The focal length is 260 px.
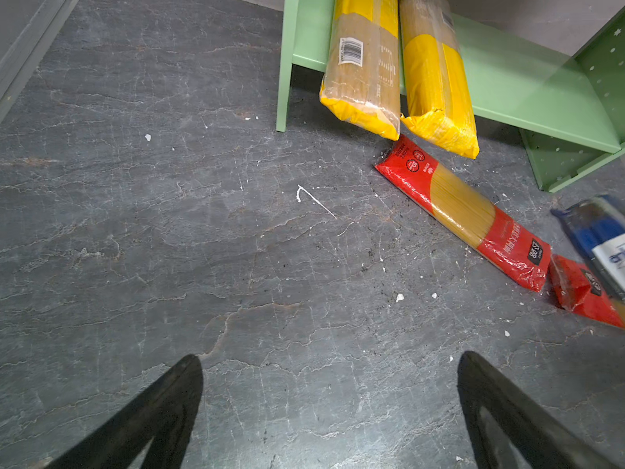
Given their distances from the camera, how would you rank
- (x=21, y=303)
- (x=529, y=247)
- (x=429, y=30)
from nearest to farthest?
(x=21, y=303)
(x=429, y=30)
(x=529, y=247)

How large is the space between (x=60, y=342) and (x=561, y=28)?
0.986m

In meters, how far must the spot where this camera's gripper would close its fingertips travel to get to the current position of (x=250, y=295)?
0.223

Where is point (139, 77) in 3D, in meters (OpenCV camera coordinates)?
(-0.246, -0.211, 0.384)

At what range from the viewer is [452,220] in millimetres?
369

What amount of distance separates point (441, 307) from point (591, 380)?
0.235 meters

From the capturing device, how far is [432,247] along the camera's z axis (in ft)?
1.215

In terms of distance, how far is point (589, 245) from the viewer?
0.212m

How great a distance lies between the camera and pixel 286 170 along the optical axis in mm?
373

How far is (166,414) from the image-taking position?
80 mm

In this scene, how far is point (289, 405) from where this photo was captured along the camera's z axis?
0.900 feet

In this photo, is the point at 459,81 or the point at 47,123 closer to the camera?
the point at 459,81

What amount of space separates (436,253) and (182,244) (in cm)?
33.1

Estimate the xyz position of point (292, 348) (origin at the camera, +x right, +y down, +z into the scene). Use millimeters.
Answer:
(-21, 115, 293)

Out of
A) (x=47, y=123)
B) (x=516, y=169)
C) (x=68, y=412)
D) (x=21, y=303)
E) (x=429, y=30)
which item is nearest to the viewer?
(x=68, y=412)

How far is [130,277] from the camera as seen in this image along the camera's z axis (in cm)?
29.1

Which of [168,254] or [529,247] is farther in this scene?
[529,247]

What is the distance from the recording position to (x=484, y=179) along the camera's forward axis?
0.443 m

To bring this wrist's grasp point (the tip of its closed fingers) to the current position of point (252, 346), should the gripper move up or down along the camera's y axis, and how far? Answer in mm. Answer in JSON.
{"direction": "down", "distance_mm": 63}

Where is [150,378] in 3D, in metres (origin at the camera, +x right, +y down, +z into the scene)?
(-0.151, 0.125, 0.264)

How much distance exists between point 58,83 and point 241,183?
0.264m

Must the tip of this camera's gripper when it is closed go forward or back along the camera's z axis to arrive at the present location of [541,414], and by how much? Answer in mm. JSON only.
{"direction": "back", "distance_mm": 37}

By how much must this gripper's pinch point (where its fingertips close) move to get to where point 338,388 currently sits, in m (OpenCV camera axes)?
(0.023, 0.107, 0.191)

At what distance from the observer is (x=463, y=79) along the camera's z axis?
282 mm

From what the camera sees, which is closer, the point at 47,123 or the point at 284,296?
the point at 284,296

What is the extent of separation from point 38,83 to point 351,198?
0.426m

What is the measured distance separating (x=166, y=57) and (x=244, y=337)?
401 mm
